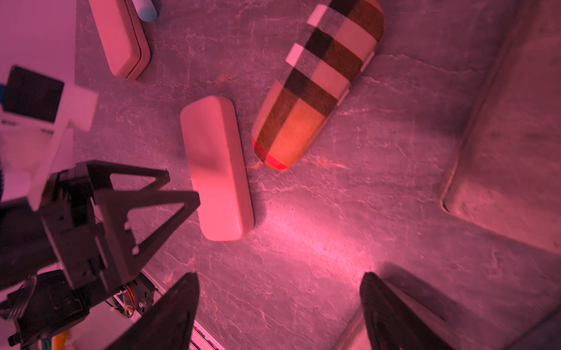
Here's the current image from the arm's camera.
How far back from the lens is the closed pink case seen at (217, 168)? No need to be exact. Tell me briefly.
The camera is 0.24 metres from the closed pink case seen at (217, 168).
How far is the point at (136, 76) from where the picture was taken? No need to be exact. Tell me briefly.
The depth is 0.32 metres.
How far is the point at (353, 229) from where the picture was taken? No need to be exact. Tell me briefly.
The camera is 0.21 metres from the point at (353, 229).
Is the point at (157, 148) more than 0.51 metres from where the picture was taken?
no
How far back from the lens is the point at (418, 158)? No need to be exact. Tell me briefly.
It's roughly 0.18 metres from the lens.
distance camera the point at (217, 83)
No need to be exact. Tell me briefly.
Close to 0.26 metres.
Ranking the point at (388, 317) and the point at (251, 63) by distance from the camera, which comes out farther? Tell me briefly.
The point at (251, 63) lies farther out.
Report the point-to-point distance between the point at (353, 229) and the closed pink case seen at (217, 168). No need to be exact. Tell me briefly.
0.16 metres or so.
